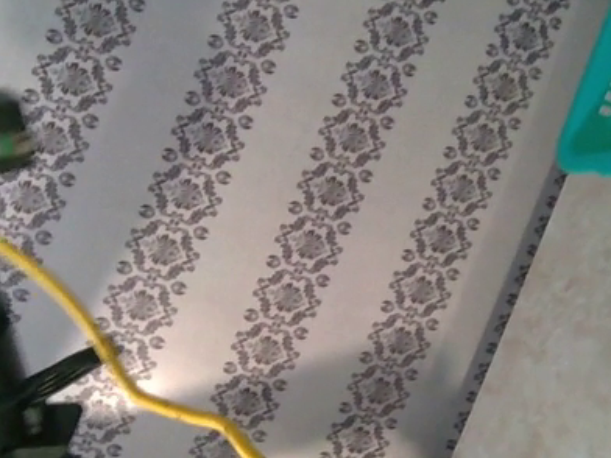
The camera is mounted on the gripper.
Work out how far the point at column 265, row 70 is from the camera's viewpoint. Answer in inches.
The point at column 265, row 70 sits about 24.7 in away.
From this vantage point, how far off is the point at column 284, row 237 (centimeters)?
63.7 cm, roughly.
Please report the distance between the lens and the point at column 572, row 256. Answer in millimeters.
Maybe 538 mm.
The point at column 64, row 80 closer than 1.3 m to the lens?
yes
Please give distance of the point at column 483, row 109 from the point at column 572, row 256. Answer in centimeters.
About 20.6 cm apart.
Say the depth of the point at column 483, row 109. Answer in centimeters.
66.7 cm from the camera.
